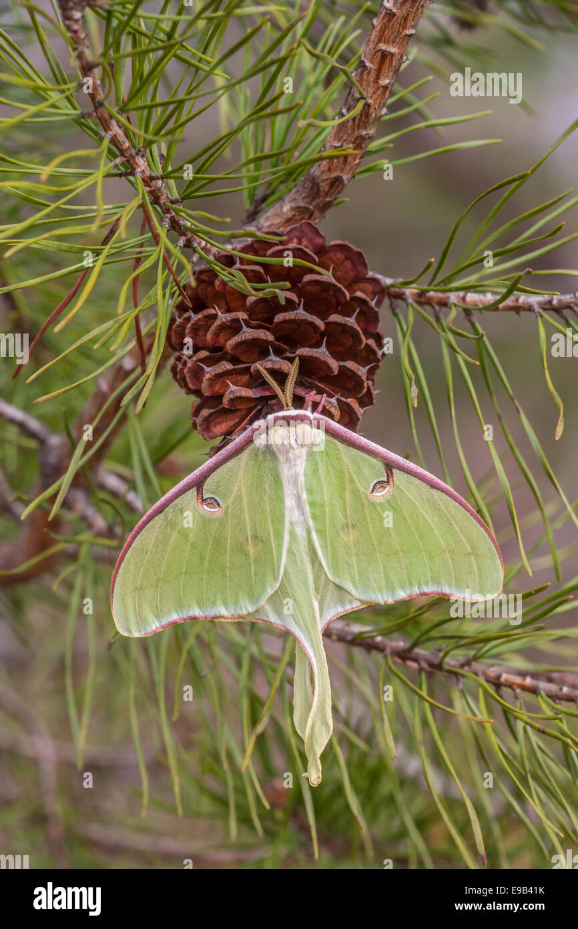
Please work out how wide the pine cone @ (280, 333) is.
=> 5.4 centimeters.
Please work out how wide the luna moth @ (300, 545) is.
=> 9.8 centimeters.
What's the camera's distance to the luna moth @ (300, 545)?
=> 21.1 centimeters.
